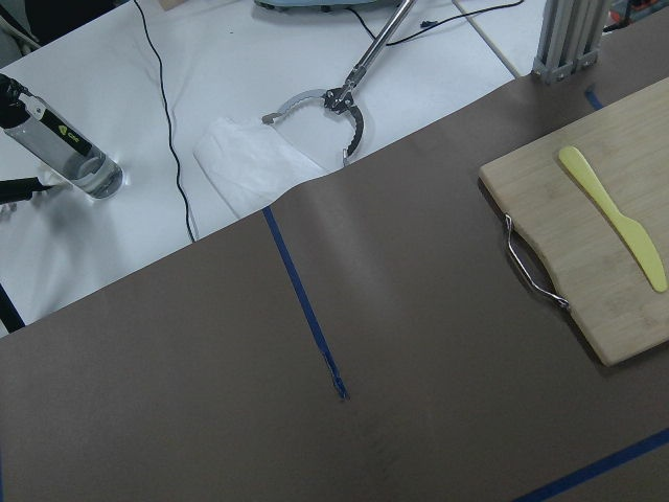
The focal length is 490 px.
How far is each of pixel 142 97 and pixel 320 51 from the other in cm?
34.0

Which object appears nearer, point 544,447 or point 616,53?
point 544,447

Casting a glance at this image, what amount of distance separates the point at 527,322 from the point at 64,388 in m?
0.529

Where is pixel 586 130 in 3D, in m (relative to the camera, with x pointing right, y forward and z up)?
(0.278, 0.535, 0.136)

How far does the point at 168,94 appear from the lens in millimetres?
880

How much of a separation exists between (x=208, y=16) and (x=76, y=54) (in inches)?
11.49

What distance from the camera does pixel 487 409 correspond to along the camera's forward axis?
461mm

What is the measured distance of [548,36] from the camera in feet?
1.730

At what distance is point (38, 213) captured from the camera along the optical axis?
33.26 inches

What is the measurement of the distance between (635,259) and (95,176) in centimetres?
76.3

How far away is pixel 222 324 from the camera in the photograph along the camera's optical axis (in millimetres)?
561

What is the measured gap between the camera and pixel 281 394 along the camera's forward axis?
513 mm

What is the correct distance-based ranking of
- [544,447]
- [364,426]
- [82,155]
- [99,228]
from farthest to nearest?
[99,228] > [82,155] > [364,426] > [544,447]

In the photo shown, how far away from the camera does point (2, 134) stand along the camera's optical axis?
3.049ft

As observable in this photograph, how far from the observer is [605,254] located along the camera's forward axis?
0.479 metres

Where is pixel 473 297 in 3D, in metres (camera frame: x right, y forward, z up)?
(0.143, 0.506, -0.045)

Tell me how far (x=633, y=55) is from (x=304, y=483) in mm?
605

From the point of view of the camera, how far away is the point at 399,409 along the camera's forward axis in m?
0.480

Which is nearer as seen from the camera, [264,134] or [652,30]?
[652,30]

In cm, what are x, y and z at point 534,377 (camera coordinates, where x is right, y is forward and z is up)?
(19.0, 46.3, -11.7)

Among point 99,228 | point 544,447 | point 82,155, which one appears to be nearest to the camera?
point 544,447

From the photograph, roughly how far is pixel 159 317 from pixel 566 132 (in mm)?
515

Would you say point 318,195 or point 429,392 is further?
point 318,195
